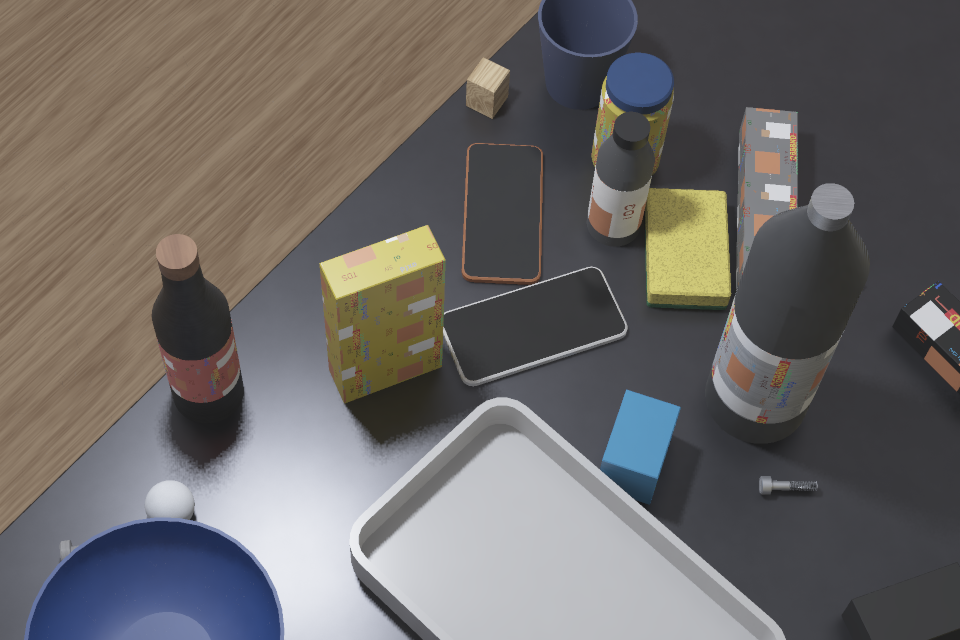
Q1. Checking: how far is the bolt at (784, 485) from my camera right now (metres)? Leave out the unit.
A1. 1.45

Q2. How far does the camera sit from the bottle at (621, 182) (metres)? Leave out the unit.
A2. 1.48

Q3. Let me know the depth of the ball at (170, 501). (Unit: metres) Leave out the unit.
A3. 1.39

Q4. What's the depth of the surface at (590, 72) in this frame (metres)? Leave out the unit.
A4. 1.57

Q5. Which is the far one, the surface at (199, 570) or the cup at (583, 36)?
A5. cup at (583, 36)

Q6. What distance is there between the ball at (170, 501) and the bottle at (621, 182) (metres)? Leave out the unit.
A6. 0.46

